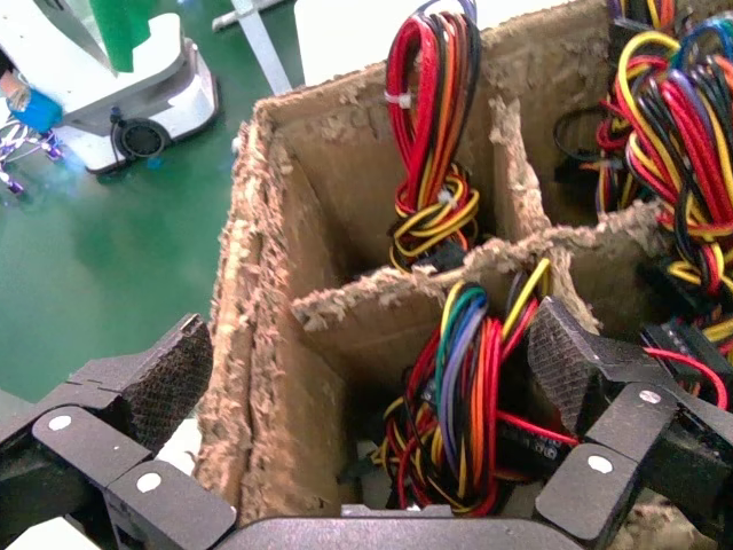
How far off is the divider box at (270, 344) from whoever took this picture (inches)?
Roughly 6.8 inches.

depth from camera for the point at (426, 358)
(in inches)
Roughly 7.9 inches.

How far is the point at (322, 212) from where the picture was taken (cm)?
Roughly 27.3 centimetres.

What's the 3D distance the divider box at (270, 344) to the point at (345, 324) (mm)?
Roughly 32 millimetres.

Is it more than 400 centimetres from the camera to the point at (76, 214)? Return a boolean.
False

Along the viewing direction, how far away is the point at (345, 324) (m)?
Roughly 0.193 metres.

